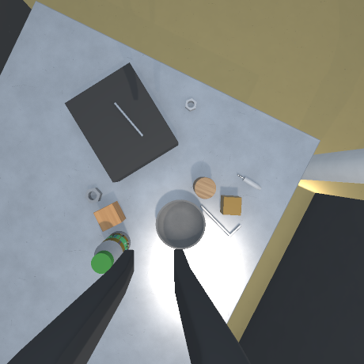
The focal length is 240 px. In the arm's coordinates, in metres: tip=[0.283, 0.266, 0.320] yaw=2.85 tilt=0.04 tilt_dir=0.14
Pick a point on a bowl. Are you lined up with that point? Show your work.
Bowl: pixel (180, 224)
Going straight down, the gripper lands at: (171, 201)
Error right in the image ≈ 0.017 m
Error up in the image ≈ -0.045 m
Image right, in the arm's axes = (cos(yaw), sin(yaw)) = (cos(2.85), sin(2.85)) = (-0.958, 0.287)
Image up, in the arm's axes = (-sin(yaw), cos(yaw)) = (-0.287, -0.958)
Move = error right * image right + error up * image up = 0.017 * (-0.958, 0.287) + (-0.045) * (-0.287, -0.958) = (-0.003, 0.048) m
Goal = tip + move = (0.283, 0.266) + (-0.003, 0.048) = (0.280, 0.314) m
Distance to move = sqrt((-0.003)^2 + 0.048^2) = 0.048 m
Lined up (within 0.02 m)? 0.048 >= 0.02, so no
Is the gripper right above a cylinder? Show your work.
Cylinder: pixel (204, 188)
Going straight down, the gripper lands at: (171, 201)
Error right in the image ≈ 0.056 m
Error up in the image ≈ 0.026 m
Image right, in the arm's axes = (cos(yaw), sin(yaw)) = (cos(2.85), sin(2.85)) = (-0.958, 0.287)
Image up, in the arm's axes = (-sin(yaw), cos(yaw)) = (-0.287, -0.958)
Move = error right * image right + error up * image up = 0.056 * (-0.958, 0.287) + 0.026 * (-0.287, -0.958) = (-0.061, -0.009) m
Goal = tip + move = (0.283, 0.266) + (-0.061, -0.009) = (0.222, 0.257) m
Distance to move = sqrt((-0.061)^2 + (-0.009)^2) = 0.062 m
Lined up (within 0.02 m)? 0.062 >= 0.02, so no
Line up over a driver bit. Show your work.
Driver bit: pixel (128, 119)
Going straight down, the gripper lands at: (171, 201)
Error right in the image ≈ -0.070 m
Error up in the image ≈ 0.141 m
Image right, in the arm's axes = (cos(yaw), sin(yaw)) = (cos(2.85), sin(2.85)) = (-0.958, 0.287)
Image up, in the arm's axes = (-sin(yaw), cos(yaw)) = (-0.287, -0.958)
Move = error right * image right + error up * image up = -0.070 * (-0.958, 0.287) + 0.141 * (-0.287, -0.958) = (0.027, -0.155) m
Goal = tip + move = (0.283, 0.266) + (0.027, -0.155) = (0.310, 0.111) m
Distance to move = sqrt(0.027^2 + (-0.155)^2) = 0.157 m
Lined up to begin with (within 0.02 m)? 0.157 >= 0.02, so no
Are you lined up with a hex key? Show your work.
Hex key: pixel (219, 224)
Going straight down, the gripper lands at: (171, 201)
Error right in the image ≈ 0.088 m
Error up in the image ≈ -0.045 m
Image right, in the arm's axes = (cos(yaw), sin(yaw)) = (cos(2.85), sin(2.85)) = (-0.958, 0.287)
Image up, in the arm's axes = (-sin(yaw), cos(yaw)) = (-0.287, -0.958)
Move = error right * image right + error up * image up = 0.088 * (-0.958, 0.287) + (-0.045) * (-0.287, -0.958) = (-0.071, 0.068) m
Goal = tip + move = (0.283, 0.266) + (-0.071, 0.068) = (0.212, 0.334) m
Distance to move = sqrt((-0.071)^2 + 0.068^2) = 0.098 m
Lined up (within 0.02 m)? 0.098 >= 0.02, so no
